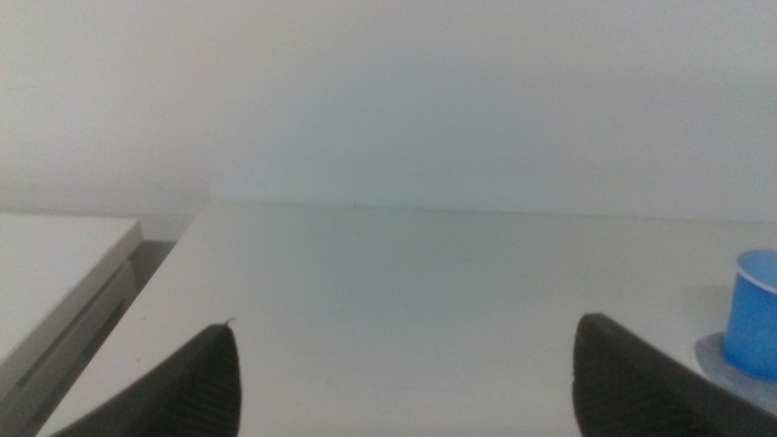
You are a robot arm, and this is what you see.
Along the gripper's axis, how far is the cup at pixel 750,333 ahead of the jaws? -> 8.7 inches
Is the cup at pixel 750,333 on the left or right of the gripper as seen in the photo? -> Right
